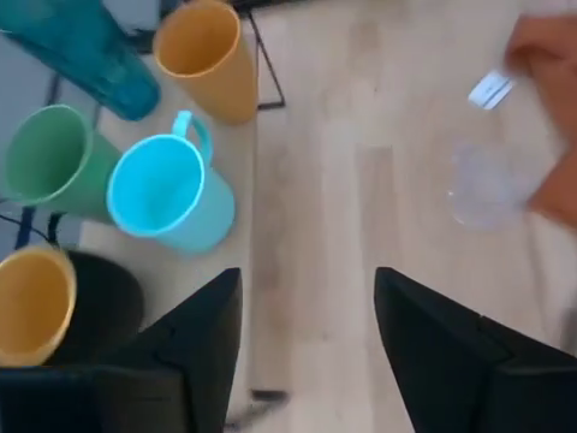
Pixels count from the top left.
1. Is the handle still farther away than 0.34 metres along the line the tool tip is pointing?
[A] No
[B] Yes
[A] No
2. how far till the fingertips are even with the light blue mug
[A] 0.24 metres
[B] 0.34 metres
[A] 0.24 metres
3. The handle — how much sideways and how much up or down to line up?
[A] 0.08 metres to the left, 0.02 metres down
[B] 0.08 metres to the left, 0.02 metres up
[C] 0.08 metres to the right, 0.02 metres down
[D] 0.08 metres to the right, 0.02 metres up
[B] 0.08 metres to the left, 0.02 metres up
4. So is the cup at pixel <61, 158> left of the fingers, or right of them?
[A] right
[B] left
[B] left
